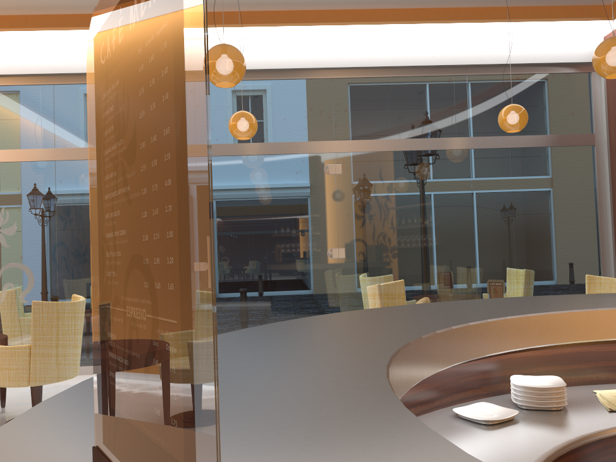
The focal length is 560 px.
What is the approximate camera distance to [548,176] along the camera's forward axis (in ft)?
22.3

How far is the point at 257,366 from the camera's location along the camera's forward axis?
3.33 feet

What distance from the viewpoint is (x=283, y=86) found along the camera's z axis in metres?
6.71

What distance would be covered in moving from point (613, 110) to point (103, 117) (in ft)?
24.2

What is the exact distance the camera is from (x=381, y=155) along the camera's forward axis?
22.1 feet

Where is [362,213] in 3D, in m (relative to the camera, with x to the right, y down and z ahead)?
(0.64, -0.20, 6.68)

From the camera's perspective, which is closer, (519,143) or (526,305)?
(526,305)

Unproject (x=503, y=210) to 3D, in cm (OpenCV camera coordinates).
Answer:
(235, -25, 676)

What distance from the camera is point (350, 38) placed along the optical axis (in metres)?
6.68

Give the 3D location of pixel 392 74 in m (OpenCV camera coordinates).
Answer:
(1.02, -1.89, 6.76)

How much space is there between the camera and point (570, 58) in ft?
22.3

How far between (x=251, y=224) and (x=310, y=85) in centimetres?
182

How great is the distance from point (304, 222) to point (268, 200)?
19.9 inches

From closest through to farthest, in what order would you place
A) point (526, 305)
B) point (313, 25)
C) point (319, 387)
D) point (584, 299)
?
point (319, 387) → point (526, 305) → point (584, 299) → point (313, 25)

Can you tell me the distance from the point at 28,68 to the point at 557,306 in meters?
6.53

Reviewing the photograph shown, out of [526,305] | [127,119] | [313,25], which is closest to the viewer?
[127,119]

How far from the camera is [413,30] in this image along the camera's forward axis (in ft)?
21.6

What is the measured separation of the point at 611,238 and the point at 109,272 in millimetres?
7349

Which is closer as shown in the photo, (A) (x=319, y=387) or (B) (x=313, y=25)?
(A) (x=319, y=387)

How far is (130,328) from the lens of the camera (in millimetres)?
395

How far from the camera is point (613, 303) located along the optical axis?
1875 mm

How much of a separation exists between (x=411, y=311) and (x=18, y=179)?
238 inches
